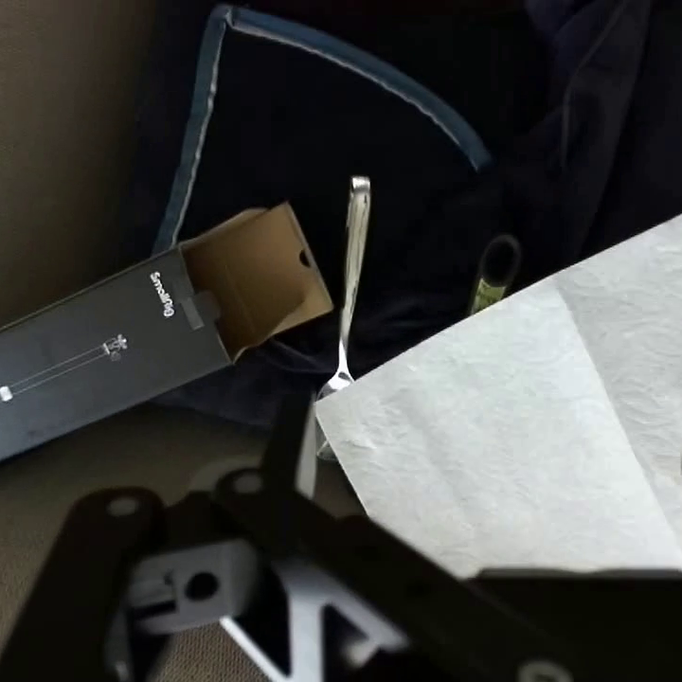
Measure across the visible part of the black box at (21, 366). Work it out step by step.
Actual span ≈ 8.7 cm
Edges: (3, 327), (55, 437)
Span in pixels = √((55 - 3)² + (437 - 327)²) = 122 px
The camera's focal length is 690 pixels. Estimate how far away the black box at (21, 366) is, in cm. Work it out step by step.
Distance = focal length · actual span / span in pixels = 690 · 8.7 / 122 = 49.2 cm
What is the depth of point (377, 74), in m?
0.51
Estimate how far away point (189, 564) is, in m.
0.11
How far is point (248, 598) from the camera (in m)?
0.12
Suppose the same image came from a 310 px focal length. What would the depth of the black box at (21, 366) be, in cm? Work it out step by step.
Distance = focal length · actual span / span in pixels = 310 · 8.7 / 122 = 22.1 cm
